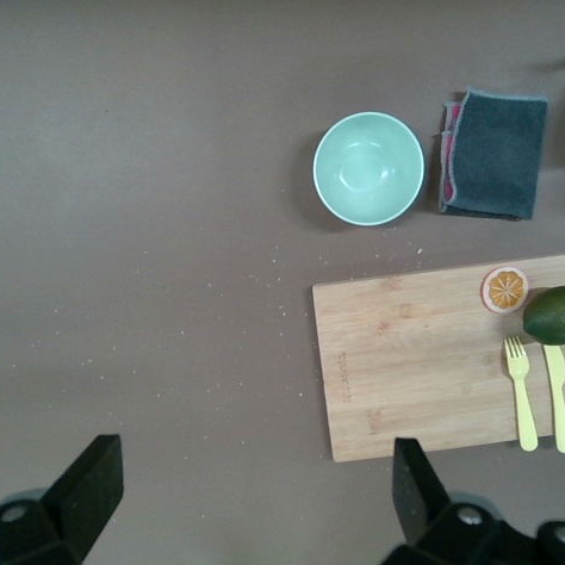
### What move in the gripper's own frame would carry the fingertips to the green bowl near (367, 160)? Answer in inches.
right 4.0 / up 6.1 / forward 15.2

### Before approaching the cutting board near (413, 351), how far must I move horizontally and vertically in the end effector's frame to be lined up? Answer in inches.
right 6.5 / down 3.0

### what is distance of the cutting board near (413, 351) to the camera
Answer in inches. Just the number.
22.7

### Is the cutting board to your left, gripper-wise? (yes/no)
No.

